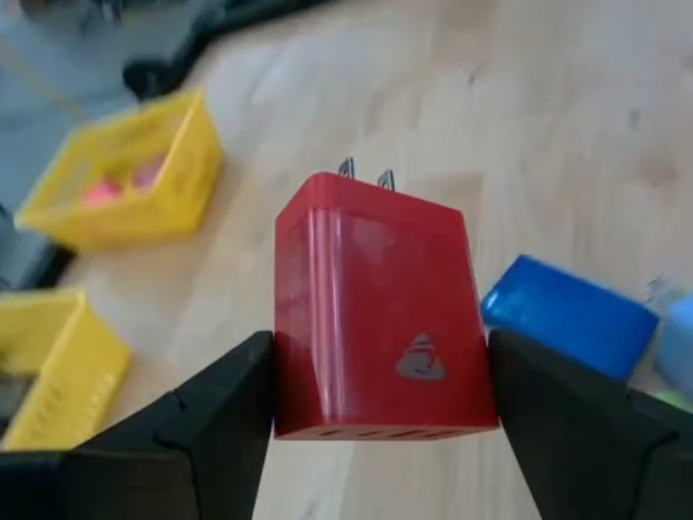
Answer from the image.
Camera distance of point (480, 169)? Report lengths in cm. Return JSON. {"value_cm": 27.8}
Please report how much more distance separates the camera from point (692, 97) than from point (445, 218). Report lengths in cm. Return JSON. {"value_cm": 13.5}
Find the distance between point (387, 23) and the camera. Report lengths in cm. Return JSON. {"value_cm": 42.1}
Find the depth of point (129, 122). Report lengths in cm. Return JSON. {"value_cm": 40.0}
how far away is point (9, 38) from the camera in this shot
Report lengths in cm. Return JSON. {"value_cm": 508.4}
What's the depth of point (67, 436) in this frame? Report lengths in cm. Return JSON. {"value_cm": 25.5}
